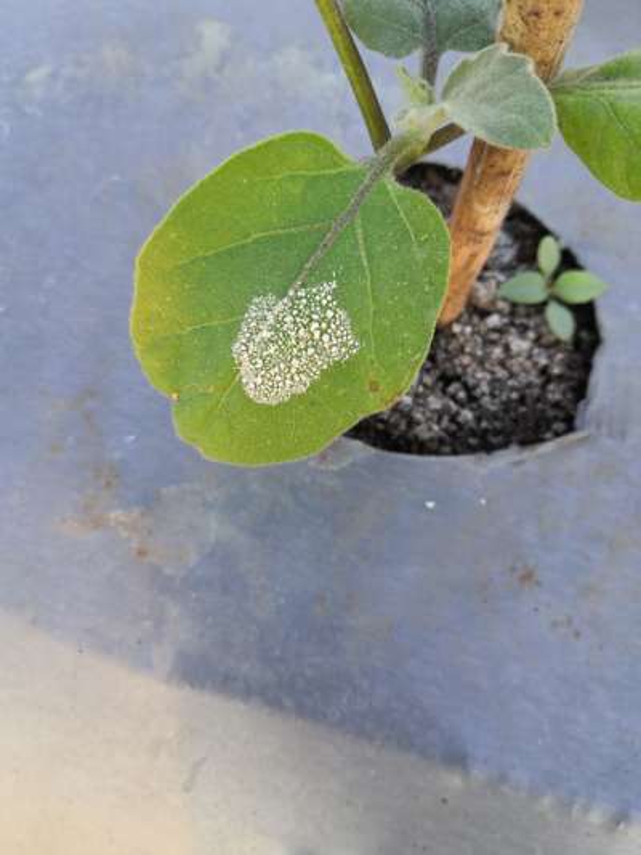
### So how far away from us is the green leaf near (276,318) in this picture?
27.1 cm

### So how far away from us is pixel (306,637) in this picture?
36.9 cm

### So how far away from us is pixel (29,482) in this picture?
39.1 cm

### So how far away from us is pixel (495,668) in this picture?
36.6 cm

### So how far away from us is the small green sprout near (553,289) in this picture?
41.0 cm

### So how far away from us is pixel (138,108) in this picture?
46.0 cm

